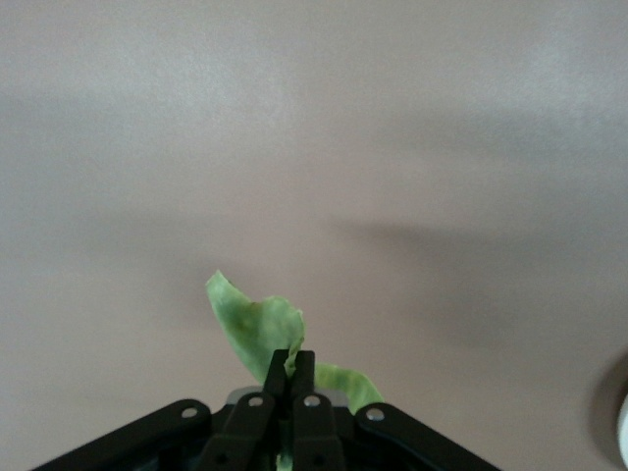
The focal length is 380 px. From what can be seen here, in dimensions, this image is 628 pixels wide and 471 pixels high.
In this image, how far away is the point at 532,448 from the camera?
40.6cm

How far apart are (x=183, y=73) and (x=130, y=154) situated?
0.085 m

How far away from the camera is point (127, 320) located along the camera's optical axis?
383 millimetres

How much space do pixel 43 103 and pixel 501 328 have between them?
45.6 cm

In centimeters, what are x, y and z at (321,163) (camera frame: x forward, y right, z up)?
(32.1, 0.4, 6.4)

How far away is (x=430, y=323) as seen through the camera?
36.4 cm

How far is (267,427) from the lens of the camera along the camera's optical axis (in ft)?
0.359

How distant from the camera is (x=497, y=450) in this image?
40.9cm

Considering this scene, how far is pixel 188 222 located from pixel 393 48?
0.740 ft

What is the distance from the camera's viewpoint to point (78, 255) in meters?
0.363

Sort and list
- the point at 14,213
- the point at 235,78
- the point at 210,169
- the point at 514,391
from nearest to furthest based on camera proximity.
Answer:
the point at 235,78 < the point at 210,169 < the point at 14,213 < the point at 514,391

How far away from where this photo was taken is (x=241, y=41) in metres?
0.294

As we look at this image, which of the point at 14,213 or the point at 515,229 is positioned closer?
the point at 515,229

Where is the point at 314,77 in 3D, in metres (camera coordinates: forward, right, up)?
(0.300, -0.002, 0.129)

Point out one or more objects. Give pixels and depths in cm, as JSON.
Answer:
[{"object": "lettuce", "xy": [257, 321], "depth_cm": 16.0}]

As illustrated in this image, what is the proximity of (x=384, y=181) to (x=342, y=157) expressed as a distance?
0.132 ft

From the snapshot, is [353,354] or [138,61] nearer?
[138,61]

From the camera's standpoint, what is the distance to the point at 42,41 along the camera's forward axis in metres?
0.303
